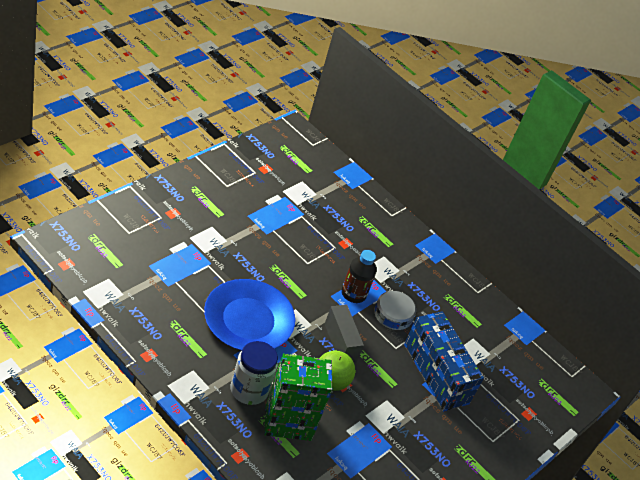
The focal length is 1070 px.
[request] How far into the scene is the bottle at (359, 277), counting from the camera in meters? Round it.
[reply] Estimated at 2.2 m.
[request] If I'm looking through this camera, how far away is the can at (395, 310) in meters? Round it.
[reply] I'd say 2.2 m.
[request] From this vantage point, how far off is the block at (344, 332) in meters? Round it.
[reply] 2.1 m.
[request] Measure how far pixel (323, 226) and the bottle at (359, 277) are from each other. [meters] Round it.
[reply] My estimate is 0.2 m.
